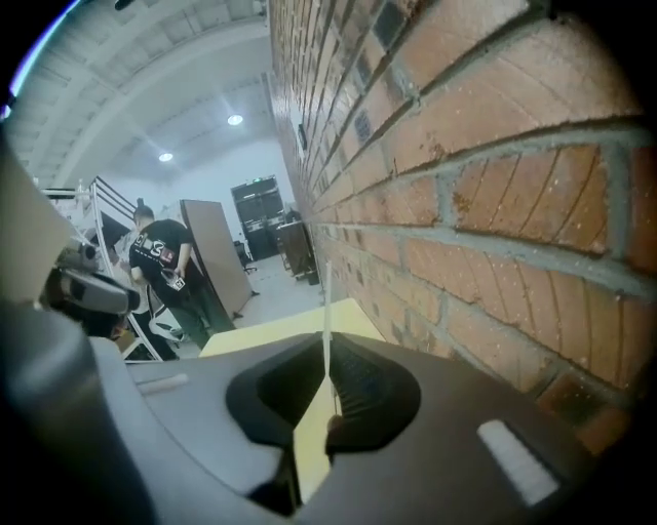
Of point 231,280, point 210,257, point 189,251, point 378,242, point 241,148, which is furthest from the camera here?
point 241,148

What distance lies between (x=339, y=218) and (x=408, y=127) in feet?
1.15

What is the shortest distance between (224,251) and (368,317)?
2.59 metres

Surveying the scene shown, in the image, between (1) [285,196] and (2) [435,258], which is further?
(1) [285,196]

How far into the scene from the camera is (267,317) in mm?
2028

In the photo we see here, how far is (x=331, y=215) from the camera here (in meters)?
0.56

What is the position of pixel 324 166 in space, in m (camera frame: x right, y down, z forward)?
(-0.009, -0.274, 0.428)

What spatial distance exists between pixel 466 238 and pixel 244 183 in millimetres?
5828

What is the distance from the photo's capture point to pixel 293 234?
2.69 m

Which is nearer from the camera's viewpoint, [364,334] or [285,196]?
[364,334]

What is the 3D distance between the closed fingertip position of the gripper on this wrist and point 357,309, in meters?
0.44

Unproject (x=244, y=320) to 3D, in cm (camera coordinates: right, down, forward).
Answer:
(-123.1, 93.7, 204.1)

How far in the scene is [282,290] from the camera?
9.080 feet

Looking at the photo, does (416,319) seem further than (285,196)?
No

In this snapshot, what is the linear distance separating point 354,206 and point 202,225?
8.044 ft

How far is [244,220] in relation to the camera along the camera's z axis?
194.97 inches

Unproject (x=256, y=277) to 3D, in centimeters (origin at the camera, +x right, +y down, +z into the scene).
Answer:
(-187.1, 52.4, 380.2)

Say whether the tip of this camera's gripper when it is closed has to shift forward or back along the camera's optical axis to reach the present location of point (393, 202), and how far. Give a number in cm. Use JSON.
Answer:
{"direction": "forward", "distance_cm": 7.7}

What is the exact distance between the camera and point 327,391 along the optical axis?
26.1 cm

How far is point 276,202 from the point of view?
5.08 meters

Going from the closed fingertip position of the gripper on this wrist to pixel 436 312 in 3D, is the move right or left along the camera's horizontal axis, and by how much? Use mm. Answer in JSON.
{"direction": "right", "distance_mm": 135}

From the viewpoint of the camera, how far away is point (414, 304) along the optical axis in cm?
20.0

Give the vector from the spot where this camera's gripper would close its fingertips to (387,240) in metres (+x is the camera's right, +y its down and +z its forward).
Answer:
(0.098, -0.079, 0.122)

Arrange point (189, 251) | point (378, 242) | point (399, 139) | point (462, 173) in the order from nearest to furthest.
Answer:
point (462, 173)
point (399, 139)
point (378, 242)
point (189, 251)

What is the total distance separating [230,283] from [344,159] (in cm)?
260.3

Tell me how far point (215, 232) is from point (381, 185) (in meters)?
2.70

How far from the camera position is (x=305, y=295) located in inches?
94.27
